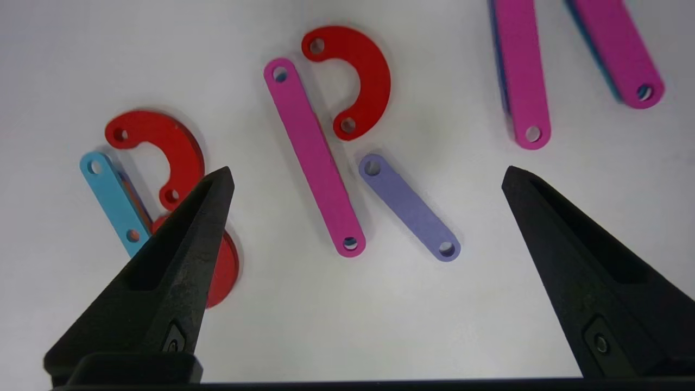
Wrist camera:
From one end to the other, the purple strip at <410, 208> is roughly 88 mm.
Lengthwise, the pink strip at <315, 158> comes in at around 130 mm.
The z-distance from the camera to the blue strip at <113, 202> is 229 mm.
